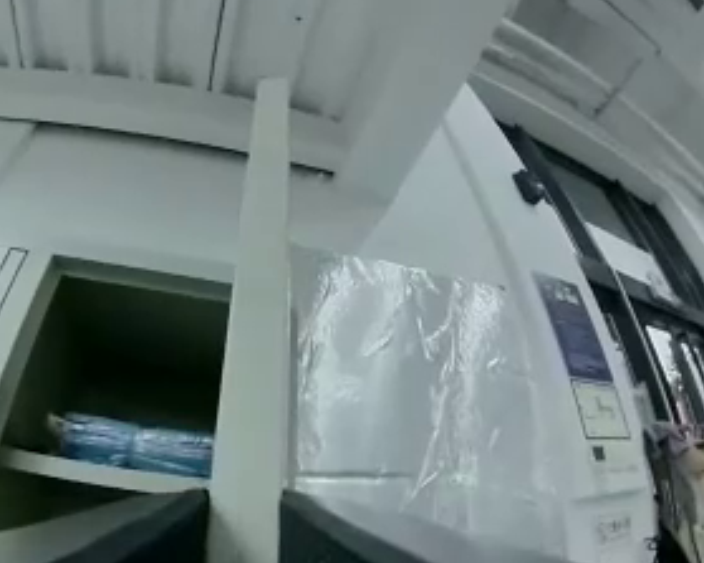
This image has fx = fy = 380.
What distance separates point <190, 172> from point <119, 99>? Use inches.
14.5
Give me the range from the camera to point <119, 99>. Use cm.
107.1
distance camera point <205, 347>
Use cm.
50.6
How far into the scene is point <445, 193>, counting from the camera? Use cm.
167.4
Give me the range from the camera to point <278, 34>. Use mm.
1156
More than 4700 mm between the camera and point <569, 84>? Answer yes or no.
No
